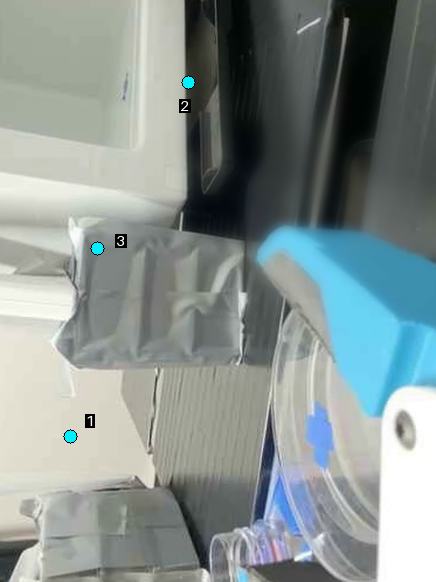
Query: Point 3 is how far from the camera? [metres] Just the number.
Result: 0.322
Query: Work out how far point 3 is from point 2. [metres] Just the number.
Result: 0.187
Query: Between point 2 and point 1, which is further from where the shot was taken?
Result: point 1
